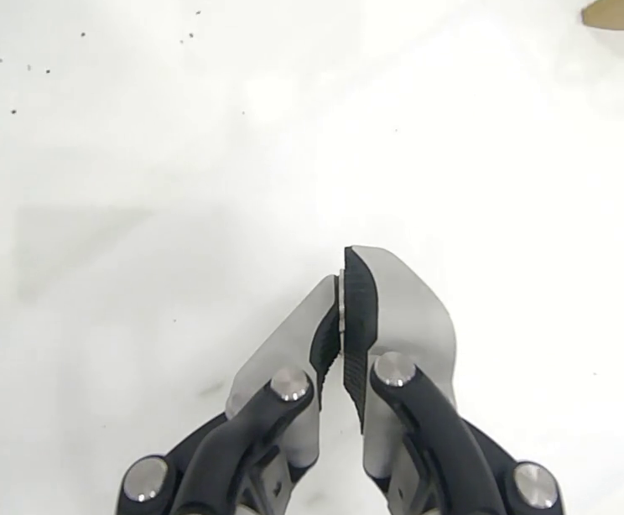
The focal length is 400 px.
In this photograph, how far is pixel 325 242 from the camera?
0.515 feet

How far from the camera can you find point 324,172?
0.518ft

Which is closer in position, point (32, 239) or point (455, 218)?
point (32, 239)

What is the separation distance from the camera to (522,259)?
173 mm

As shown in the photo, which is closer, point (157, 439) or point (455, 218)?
point (157, 439)

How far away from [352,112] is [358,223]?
44mm

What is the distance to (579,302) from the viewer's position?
0.587ft

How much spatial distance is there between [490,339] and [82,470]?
17.1 centimetres

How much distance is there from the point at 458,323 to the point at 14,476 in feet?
0.597

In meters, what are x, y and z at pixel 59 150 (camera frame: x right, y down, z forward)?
(-0.091, -0.039, 0.144)

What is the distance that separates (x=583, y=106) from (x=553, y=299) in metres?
0.092

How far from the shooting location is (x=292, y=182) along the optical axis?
156 mm

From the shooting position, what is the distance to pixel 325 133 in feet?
0.520

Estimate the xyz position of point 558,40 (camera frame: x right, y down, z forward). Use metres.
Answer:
(0.115, -0.101, 0.178)

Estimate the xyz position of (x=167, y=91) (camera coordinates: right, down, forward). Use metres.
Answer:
(-0.053, -0.062, 0.150)

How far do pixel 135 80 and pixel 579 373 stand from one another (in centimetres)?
22.9

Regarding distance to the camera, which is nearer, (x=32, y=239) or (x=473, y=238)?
(x=32, y=239)

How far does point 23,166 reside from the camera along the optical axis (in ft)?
0.464

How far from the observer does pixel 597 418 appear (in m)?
0.182

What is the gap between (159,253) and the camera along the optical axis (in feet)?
0.483

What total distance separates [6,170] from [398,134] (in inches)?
5.85
